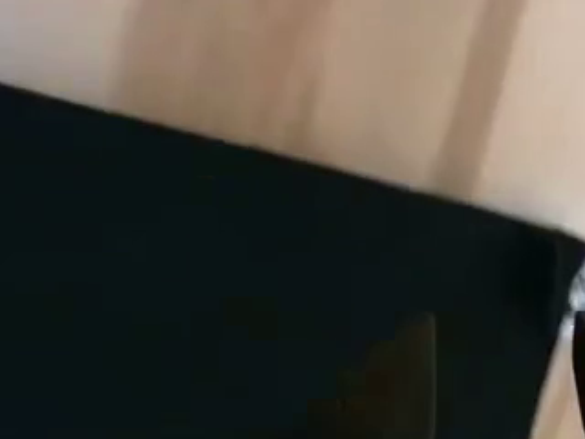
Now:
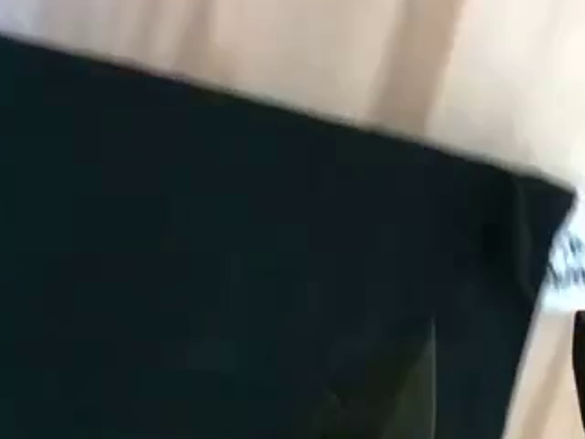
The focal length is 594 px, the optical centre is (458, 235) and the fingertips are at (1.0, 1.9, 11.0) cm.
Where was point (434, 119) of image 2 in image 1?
[477, 188]
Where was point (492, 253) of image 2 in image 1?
[522, 294]
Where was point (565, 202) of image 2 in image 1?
[582, 251]
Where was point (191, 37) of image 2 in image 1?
[299, 124]
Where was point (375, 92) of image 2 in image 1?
[433, 167]
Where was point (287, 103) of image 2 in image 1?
[362, 172]
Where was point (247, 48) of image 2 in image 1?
[340, 132]
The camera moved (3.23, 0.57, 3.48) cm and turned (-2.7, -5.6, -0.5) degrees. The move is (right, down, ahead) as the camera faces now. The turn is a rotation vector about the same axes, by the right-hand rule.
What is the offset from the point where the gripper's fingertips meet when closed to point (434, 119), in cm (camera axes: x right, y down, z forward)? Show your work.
Same point in image 1: (477, 188)
Lens distortion: small
Without the rotation = (477, 188) rotated by (2.7, 5.6, 0.5) degrees = (536, 160)
Parallax in x = 536 - 434 = 102 px
Pixels from centre = 536 - 458 = 78 px
Depth = (focal length × move right - pixels from centre × move ahead) / parallax = (594 × 3.23 - 78 × 3.48) / 102 = (1918.62 - 271.44) / 102 = 1647.18 / 102 = 16.1 cm
Right of the camera = (x - centre x) × depth / focal length = (434 - 458) × 16.1 / 594 = -0.7 cm
Down from the camera = (y - centre y) × depth / focal length = (119 - 235) × 16.1 / 594 = -3.1 cm
Offset = (right, down, depth) - fingertips = (-0.7, -3.1, 16.1) - (1.0, 1.9, 11.0) = (-1.7, -5.0, 5.1) cm
Between the fingers? no
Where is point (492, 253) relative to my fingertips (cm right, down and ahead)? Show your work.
Same point in image 1: (522, 294)
Lens distortion: small
Without the rotation = (522, 294) rotated by (2.7, 5.6, 0.5) degrees = (581, 267)
Parallax in x = 581 - 492 = 89 px
Pixels from centre = 581 - 458 = 123 px
Depth = (focal length × move right - pixels from centre × move ahead) / parallax = (594 × 3.23 - 123 × 3.48) / 89 = (1918.62 - 428.04) / 89 = 1490.58 / 89 = 16.7 cm
Right of the camera = (x - centre x) × depth / focal length = (492 - 458) × 16.7 / 594 = 1.0 cm
Down from the camera = (y - centre y) × depth / focal length = (253 - 235) × 16.7 / 594 = 0.5 cm
Offset = (right, down, depth) - fingertips = (1.0, 0.5, 16.7) - (1.0, 1.9, 11.0) = (0.0, -1.4, 5.7) cm
Between the fingers? no
